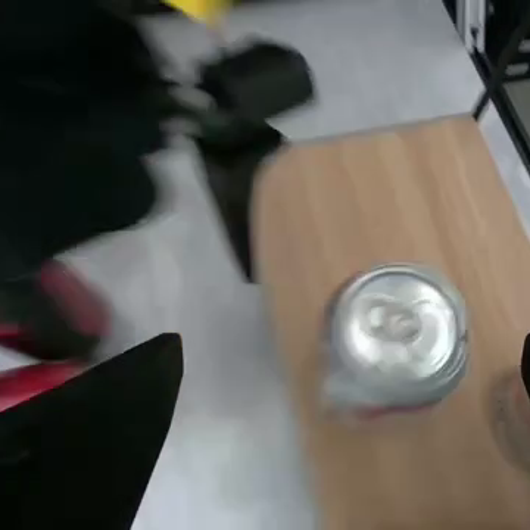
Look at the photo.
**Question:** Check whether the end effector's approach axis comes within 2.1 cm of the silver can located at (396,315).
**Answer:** no

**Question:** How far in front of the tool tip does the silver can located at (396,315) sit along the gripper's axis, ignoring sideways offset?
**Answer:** 7.6 cm

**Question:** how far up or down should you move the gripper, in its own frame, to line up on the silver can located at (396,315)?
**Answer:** down: 2.7 cm

